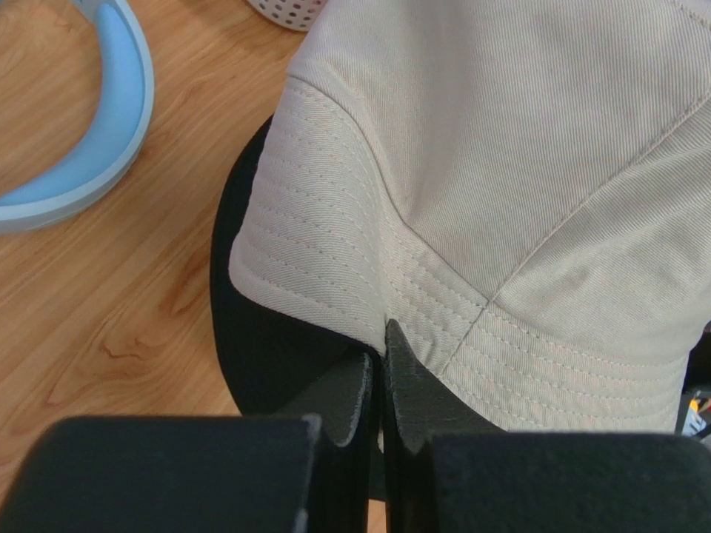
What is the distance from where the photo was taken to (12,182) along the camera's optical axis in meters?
0.301

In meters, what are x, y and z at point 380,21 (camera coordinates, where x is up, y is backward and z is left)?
(0.075, -0.147, -0.008)

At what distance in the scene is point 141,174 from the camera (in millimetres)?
334

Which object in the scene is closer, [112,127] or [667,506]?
[667,506]

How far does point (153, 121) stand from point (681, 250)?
329mm

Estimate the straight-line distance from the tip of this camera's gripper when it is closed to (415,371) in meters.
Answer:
0.047

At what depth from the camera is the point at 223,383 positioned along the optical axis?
328mm

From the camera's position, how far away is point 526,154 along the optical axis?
0.139m

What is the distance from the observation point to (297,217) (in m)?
0.132

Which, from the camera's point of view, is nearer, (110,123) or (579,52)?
(579,52)

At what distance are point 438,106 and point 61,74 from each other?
0.293m

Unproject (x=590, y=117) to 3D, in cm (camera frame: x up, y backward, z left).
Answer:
(4.3, -13.3, -6.7)

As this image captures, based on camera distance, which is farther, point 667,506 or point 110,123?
point 110,123

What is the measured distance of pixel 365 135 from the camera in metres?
0.145

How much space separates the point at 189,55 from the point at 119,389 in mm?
242

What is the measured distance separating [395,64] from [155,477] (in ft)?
0.459

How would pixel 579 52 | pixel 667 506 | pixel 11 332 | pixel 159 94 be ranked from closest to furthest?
1. pixel 667 506
2. pixel 579 52
3. pixel 11 332
4. pixel 159 94

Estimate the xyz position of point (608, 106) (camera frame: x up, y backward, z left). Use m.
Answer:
(0.045, -0.132, -0.072)

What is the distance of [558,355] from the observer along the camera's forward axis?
15.3cm

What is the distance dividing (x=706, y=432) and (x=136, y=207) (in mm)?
622

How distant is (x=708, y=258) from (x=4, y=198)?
1.031ft

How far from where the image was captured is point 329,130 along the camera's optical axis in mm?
139

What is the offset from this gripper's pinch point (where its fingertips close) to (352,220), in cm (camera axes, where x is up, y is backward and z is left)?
(3.3, 1.5, 0.8)

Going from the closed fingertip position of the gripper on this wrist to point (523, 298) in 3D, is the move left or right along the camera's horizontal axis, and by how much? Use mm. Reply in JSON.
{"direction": "right", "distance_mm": 46}

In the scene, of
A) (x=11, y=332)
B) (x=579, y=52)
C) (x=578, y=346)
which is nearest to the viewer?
(x=579, y=52)

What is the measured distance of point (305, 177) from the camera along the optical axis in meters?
0.135

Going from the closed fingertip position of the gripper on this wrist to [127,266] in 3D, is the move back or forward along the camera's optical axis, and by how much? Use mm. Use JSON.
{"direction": "forward", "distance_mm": 170}
